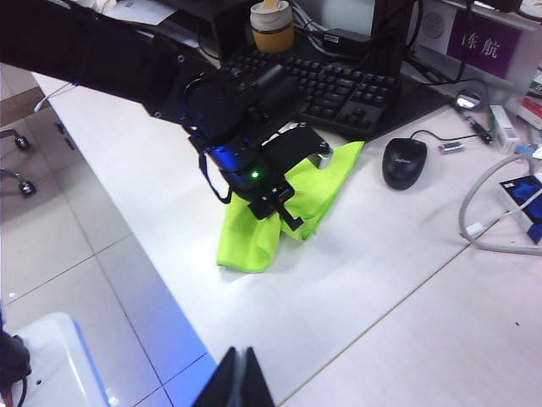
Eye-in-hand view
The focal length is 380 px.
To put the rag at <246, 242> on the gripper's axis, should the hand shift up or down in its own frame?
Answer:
Down.
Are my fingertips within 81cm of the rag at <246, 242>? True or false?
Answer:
True.
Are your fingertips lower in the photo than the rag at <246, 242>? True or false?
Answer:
True.
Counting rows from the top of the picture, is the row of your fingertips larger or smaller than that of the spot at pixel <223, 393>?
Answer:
Smaller.
